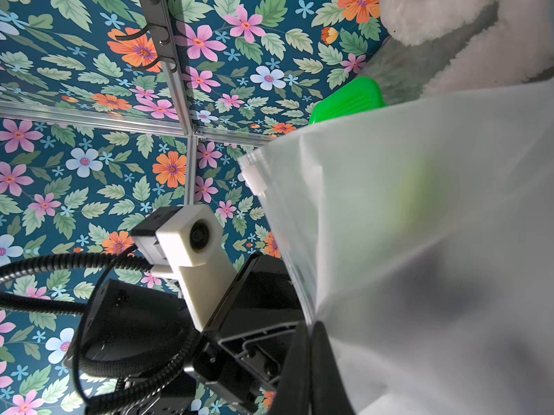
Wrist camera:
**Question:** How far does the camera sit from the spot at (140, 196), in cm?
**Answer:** The depth is 81.6 cm.

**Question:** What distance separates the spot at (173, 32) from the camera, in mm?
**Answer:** It's roughly 456 mm from the lens.

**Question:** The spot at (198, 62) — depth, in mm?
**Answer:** Looks like 533 mm.

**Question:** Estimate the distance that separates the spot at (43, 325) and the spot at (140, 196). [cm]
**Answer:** It comes to 40.3 cm.

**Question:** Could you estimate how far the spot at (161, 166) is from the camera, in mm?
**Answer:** I'd estimate 835 mm.

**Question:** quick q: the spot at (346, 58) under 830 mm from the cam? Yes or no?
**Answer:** Yes

